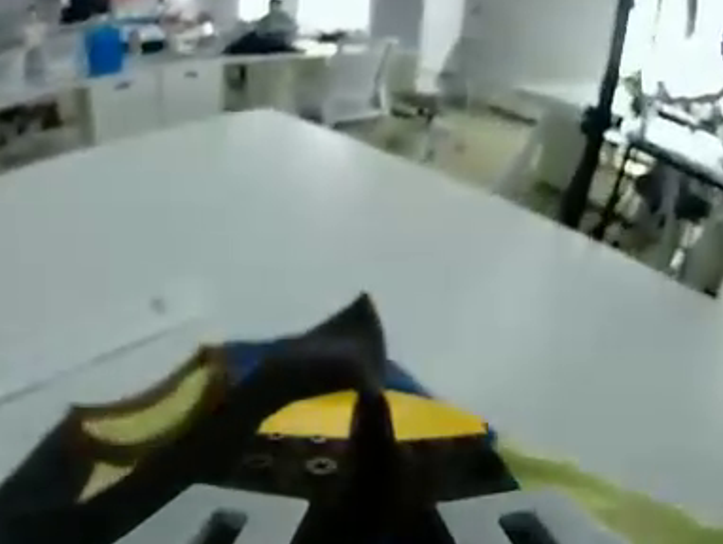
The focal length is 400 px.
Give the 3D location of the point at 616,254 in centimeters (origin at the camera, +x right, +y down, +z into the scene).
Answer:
(34.1, -1.4, 46.2)

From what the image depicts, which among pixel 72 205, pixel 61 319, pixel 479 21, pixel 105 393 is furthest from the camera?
pixel 479 21

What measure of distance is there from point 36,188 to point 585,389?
792 millimetres

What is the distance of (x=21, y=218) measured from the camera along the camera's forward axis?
1.384 ft

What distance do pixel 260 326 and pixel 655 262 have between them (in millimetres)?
1979

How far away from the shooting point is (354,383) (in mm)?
120

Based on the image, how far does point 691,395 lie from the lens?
26.4cm

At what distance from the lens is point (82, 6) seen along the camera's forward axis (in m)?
3.50

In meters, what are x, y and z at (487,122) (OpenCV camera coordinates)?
(1.382, -1.610, 4.019)

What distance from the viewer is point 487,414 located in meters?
0.27

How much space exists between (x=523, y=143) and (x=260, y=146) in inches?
135.57

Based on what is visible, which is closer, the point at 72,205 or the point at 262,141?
the point at 72,205

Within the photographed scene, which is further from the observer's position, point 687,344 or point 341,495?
point 687,344

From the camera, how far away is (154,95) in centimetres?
177.1

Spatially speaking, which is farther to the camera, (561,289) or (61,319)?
(561,289)

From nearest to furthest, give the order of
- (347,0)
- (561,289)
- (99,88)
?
(561,289) → (99,88) → (347,0)

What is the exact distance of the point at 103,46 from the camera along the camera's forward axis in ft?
5.03

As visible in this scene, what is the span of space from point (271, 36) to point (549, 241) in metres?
2.40

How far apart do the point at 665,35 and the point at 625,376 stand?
1564mm

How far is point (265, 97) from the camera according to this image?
286.7 cm

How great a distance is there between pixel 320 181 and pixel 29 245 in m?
0.43

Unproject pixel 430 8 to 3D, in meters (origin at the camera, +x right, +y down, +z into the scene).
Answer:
(0.685, -2.572, 3.305)

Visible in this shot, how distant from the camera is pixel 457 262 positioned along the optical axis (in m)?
0.43
